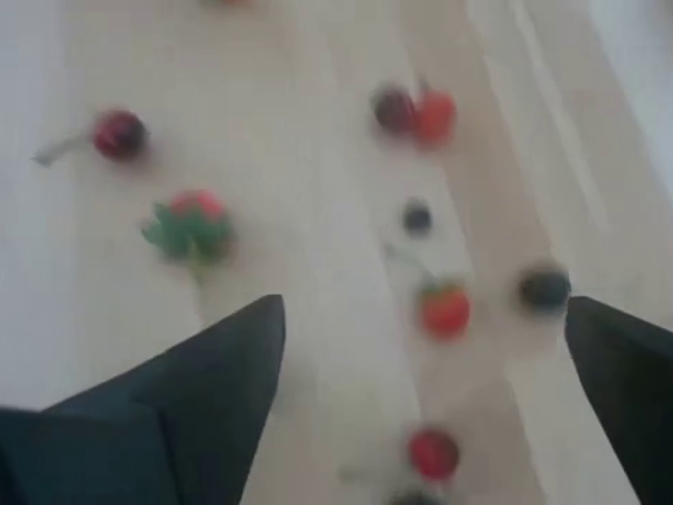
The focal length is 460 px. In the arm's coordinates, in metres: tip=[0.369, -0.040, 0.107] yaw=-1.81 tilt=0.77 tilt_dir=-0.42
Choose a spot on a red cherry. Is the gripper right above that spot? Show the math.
Red cherry: pixel (435, 455)
Where the gripper would land: (357, 387)
Error right in the image: about 0.032 m
Error up in the image: about -0.028 m
Image right, in the arm's axes = (cos(yaw), sin(yaw)) = (cos(-1.81), sin(-1.81)) = (-0.237, -0.972)
Image up, in the arm's axes = (-sin(yaw), cos(yaw)) = (0.972, -0.237)
Move = error right * image right + error up * image up = 0.032 * (-0.237, -0.972) + (-0.028) * (0.972, -0.237) = (-0.035, -0.024) m
Goal = tip + move = (0.369, -0.040) + (-0.035, -0.024) = (0.334, -0.064) m
Distance to move = sqrt((-0.035)^2 + (-0.024)^2) = 0.042 m
Lined up (within 0.02 m)? 0.042 >= 0.02, so no
